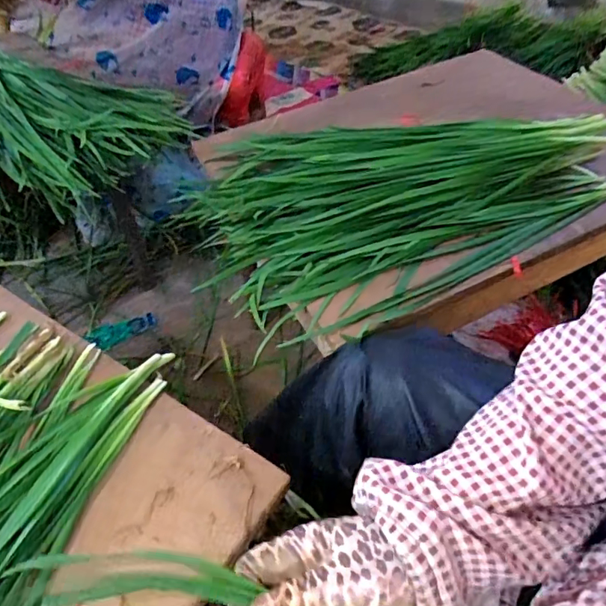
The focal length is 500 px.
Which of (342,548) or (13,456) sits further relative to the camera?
(13,456)

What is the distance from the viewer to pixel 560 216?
0.582 m

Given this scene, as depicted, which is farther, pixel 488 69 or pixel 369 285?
pixel 488 69

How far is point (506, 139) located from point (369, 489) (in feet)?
1.519

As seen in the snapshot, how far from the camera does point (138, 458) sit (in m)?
0.474

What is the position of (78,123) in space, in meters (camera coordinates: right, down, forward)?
(-0.331, -0.264, 0.744)

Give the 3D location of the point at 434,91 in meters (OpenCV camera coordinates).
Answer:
(0.236, -0.378, 0.895)

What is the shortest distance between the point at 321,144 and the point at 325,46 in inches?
58.81

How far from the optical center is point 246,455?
0.474m

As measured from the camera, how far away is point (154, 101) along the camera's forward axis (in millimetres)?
855

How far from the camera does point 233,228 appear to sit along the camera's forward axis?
24.42 inches

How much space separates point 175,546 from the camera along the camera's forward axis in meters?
0.418

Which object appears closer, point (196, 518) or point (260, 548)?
point (260, 548)

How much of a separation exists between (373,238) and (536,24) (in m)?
1.505

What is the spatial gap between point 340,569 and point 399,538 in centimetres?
3.7

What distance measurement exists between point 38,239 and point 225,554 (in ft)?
3.440

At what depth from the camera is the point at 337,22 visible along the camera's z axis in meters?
2.053

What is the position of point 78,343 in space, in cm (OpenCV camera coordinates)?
(-26.4, 4.8, 59.1)

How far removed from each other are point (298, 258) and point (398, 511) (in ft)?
1.087

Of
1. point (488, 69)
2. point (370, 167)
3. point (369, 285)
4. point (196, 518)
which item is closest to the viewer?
point (196, 518)

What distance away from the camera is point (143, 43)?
1.038 m

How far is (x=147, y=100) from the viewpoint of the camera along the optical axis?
0.851 meters

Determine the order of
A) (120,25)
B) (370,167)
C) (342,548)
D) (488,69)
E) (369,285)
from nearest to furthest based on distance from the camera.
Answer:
(342,548) → (369,285) → (370,167) → (488,69) → (120,25)
